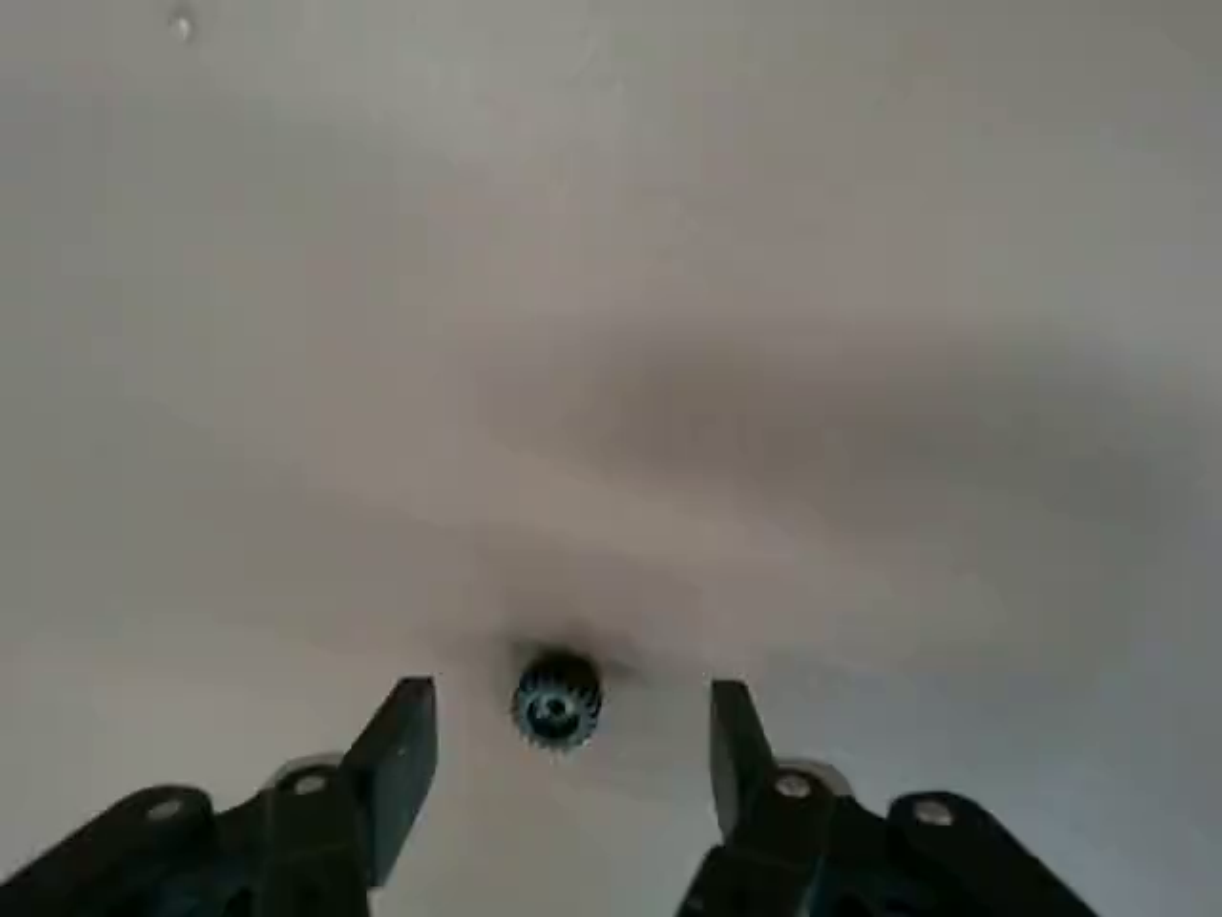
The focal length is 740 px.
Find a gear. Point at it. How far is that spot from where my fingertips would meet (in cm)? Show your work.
Where the fingertips would meet: pixel (574, 709), depth ≈ 15.6 cm
Gear: pixel (558, 698), depth ≈ 18.2 cm
Forward = object depth − fingertip depth = 18.2 − 15.6 = 2.6 cm
Right of the fingertips ≈ -0.5 cm
Down from the fingertips ≈ 0.6 cm
Distance = √(forward² + right² + down²) = √(2.6² + (-0.5)² + 0.6²) = 2.7 cm
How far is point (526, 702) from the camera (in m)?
0.18
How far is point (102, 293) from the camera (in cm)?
17.8
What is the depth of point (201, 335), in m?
0.18
